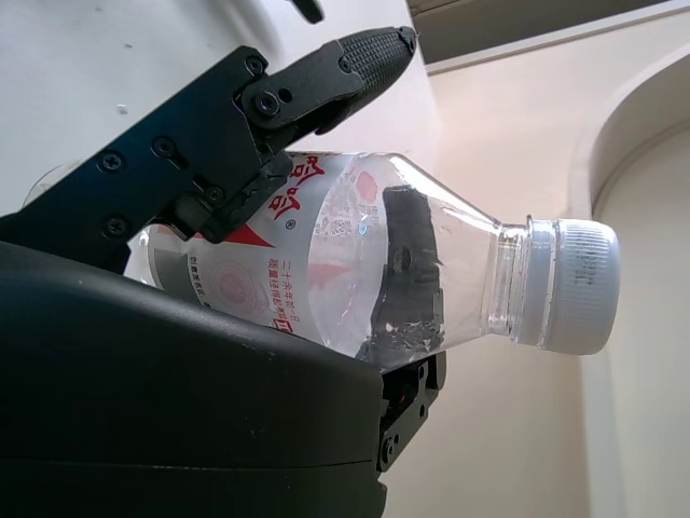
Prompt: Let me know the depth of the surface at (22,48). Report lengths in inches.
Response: 8.4 in

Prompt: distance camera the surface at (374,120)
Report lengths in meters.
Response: 0.642 m

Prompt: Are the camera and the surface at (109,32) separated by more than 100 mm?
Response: yep

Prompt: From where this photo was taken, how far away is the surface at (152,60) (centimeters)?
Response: 28.3 cm

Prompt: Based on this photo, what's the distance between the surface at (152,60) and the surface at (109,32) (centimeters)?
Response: 3.1 cm

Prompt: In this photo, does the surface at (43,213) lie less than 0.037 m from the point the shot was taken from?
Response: nope

